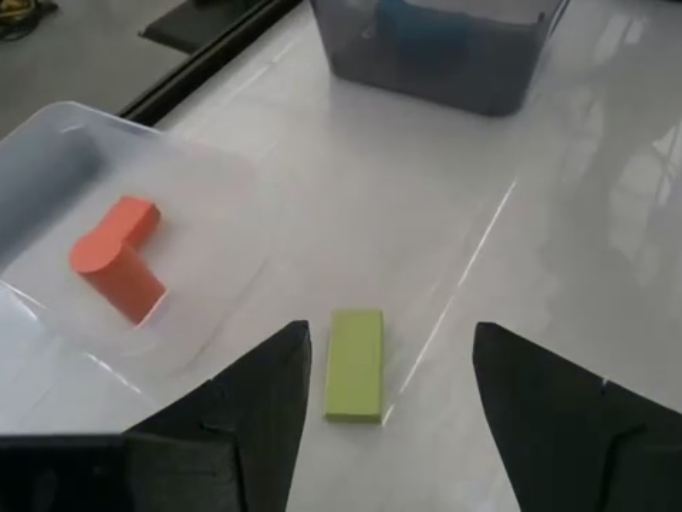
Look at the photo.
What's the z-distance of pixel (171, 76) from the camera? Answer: 16.7 in
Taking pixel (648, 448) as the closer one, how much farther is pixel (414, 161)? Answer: 11.6 in
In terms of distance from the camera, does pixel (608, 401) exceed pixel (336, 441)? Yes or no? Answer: no
